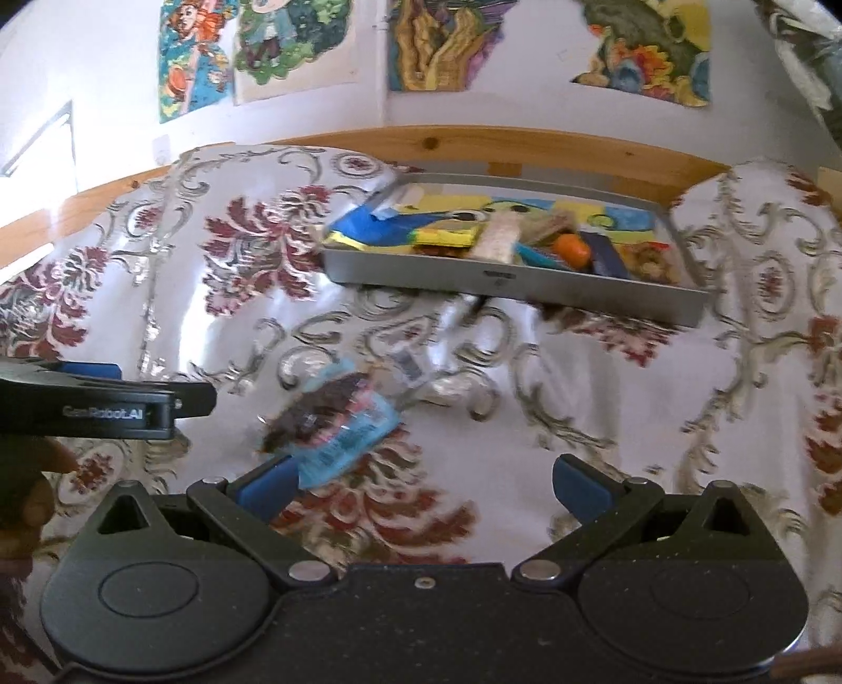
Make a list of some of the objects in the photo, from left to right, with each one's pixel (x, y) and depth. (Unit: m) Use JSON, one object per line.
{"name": "blue plastic snack package", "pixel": [337, 416], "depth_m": 0.251}
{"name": "colorful wall picture", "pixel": [434, 44], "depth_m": 0.469}
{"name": "yellow snack packet", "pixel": [464, 237], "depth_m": 0.340}
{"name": "orange fruit", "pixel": [571, 248], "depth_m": 0.334}
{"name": "gray rectangular tray", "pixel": [677, 305], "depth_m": 0.272}

